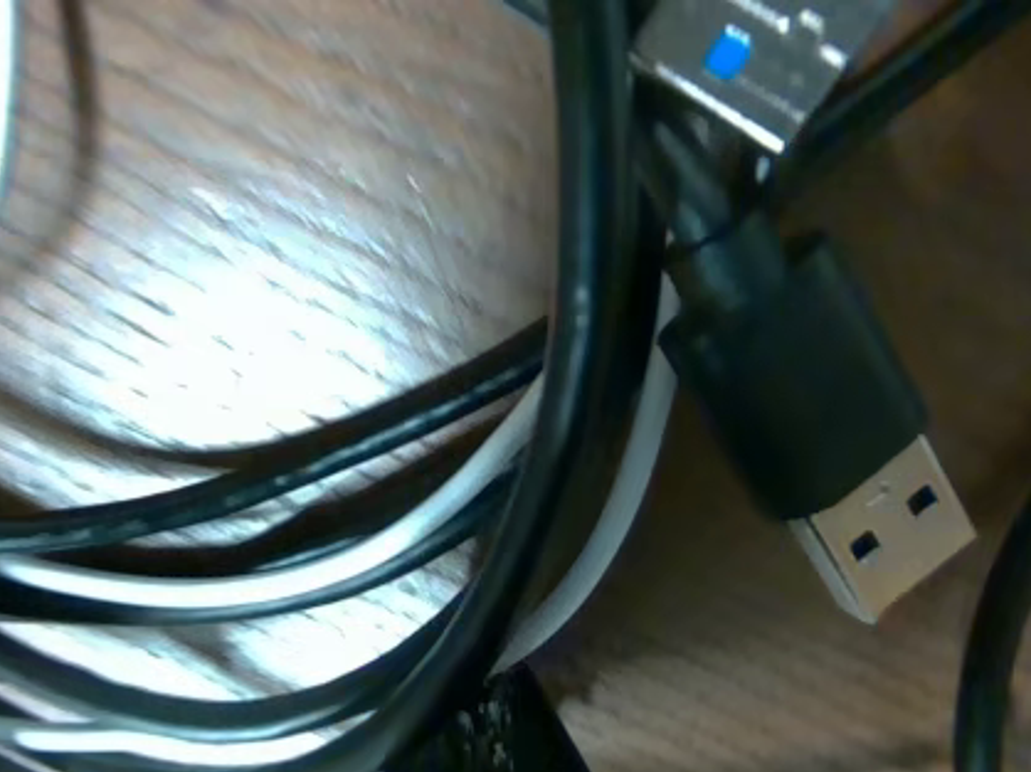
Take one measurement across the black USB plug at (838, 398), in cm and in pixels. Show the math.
True size: about 1.7 cm
Edge pixels: (736, 463), (899, 360)
Apparent size = sqrt((899 - 736)^2 + (463 - 360)^2) = 193 px
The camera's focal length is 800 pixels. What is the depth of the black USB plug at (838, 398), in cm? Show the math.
Depth = focal length * true size / apparent size = 800 * 1.7 / 193 = 7.0 cm
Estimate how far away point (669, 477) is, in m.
0.090
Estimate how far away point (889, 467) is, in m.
0.076
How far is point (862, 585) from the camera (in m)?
0.081
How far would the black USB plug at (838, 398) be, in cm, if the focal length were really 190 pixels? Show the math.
Depth = focal length * true size / apparent size = 190 * 1.7 / 193 = 1.7 cm
